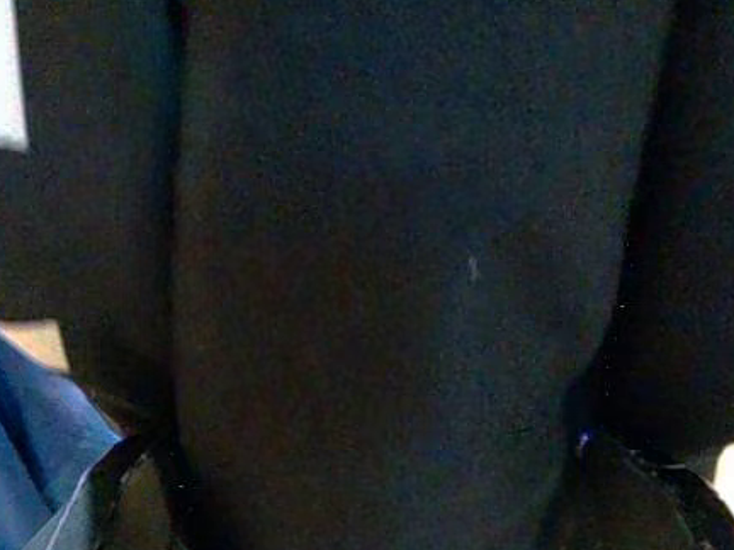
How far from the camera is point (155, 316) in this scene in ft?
0.255

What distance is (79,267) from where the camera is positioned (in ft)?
0.245

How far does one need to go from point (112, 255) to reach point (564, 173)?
1.97 inches

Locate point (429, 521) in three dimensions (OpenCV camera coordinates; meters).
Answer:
(0.008, 0.034, 0.093)

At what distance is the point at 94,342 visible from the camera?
0.267ft

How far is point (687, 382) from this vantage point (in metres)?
0.087

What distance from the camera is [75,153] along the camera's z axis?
7.0cm

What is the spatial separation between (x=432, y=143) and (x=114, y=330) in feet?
0.138

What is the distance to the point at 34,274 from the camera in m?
0.076

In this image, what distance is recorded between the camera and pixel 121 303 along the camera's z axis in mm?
77

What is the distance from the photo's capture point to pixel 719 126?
75 mm

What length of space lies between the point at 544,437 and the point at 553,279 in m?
0.021

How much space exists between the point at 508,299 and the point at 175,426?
45mm

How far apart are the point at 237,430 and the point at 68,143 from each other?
0.122 feet

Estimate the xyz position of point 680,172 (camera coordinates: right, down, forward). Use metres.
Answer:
(0.033, -0.011, 0.076)

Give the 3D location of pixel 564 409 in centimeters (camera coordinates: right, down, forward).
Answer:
(2.5, 1.7, 8.7)

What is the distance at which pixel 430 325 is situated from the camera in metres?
0.074

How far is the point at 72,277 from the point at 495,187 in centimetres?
4.7
